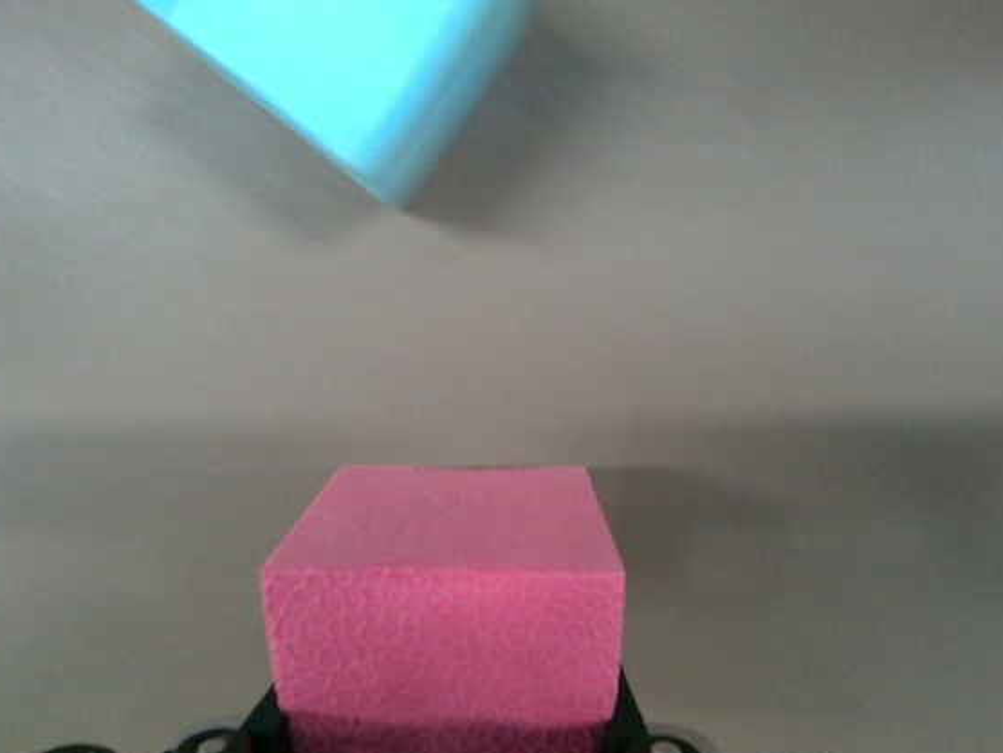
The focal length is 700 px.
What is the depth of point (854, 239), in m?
0.204
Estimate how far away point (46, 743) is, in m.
0.235
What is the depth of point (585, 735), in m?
0.122
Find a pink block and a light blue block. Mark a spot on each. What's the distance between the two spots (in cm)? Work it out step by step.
Pink block: pixel (446, 604), depth ≈ 11.4 cm
Light blue block: pixel (377, 80), depth ≈ 14.0 cm
Gap across the image ≈ 10.0 cm
Depth gap = 14.0 − 11.4 = 2.6 cm
Straight-line distance = √(gap across the image² + depth gap²) = √(10.0² + 2.6²) = 10.3 cm
